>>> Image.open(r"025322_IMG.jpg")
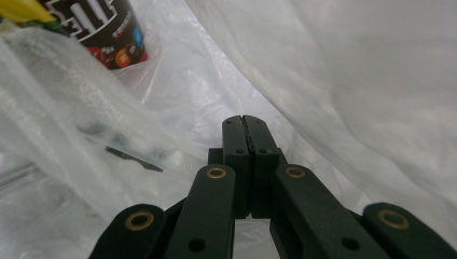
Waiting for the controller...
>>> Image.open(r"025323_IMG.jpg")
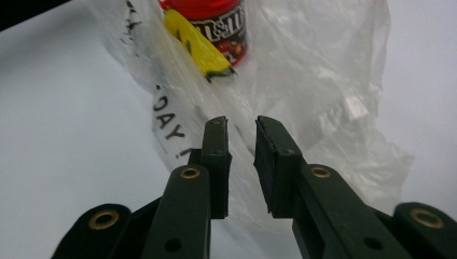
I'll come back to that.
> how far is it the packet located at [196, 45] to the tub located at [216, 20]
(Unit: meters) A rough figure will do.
0.03 m.
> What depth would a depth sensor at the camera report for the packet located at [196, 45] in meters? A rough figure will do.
0.17 m.
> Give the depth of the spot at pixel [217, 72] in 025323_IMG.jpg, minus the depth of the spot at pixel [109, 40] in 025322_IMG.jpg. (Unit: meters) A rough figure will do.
0.05 m.
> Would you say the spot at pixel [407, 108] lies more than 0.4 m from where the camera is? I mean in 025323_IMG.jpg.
No.
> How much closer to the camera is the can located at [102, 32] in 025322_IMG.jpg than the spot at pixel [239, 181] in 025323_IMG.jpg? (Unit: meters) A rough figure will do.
0.04 m.
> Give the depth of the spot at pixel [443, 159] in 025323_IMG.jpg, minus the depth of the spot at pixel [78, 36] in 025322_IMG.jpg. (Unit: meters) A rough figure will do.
0.06 m.
